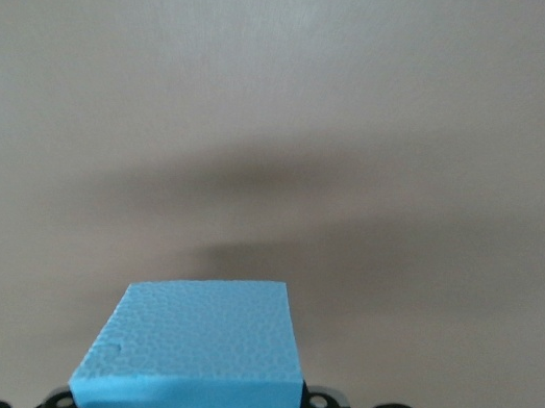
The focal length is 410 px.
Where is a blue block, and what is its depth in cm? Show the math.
Position in the image: (191, 372)
Edge pixels: (77, 368), (300, 368)
Size in pixels = 300 - 77 = 223 px
Actual size ≈ 6.0 cm
Depth = focal length × actual size / size in pixels = 410 × 6.0 / 223 = 11.0 cm
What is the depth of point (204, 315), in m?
0.132
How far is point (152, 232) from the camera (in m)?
0.233
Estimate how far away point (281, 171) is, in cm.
21.5
